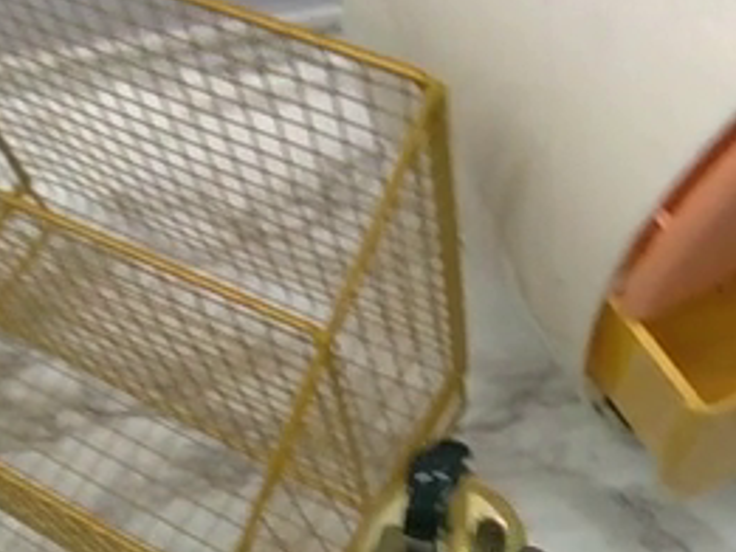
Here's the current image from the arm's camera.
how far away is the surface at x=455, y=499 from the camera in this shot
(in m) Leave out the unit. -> 0.196
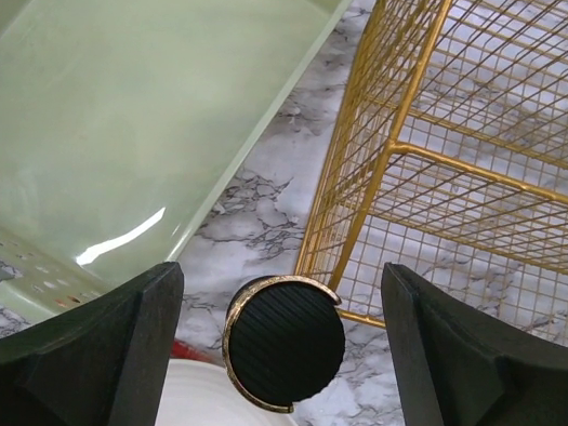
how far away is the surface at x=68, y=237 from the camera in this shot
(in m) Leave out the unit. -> 0.294
